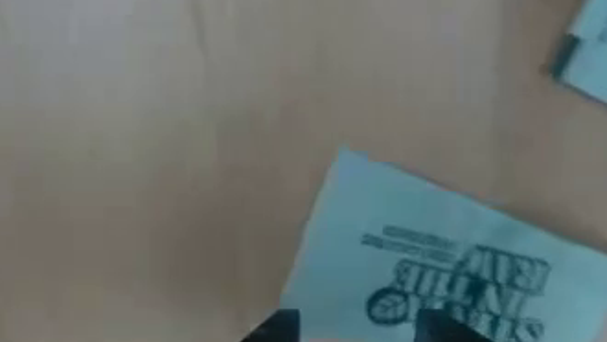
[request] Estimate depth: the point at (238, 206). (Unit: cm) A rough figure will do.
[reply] 10 cm
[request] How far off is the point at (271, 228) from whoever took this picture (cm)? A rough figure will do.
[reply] 11 cm
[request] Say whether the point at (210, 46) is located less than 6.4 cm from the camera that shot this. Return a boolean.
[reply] false
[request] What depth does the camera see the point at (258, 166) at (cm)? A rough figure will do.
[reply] 10 cm
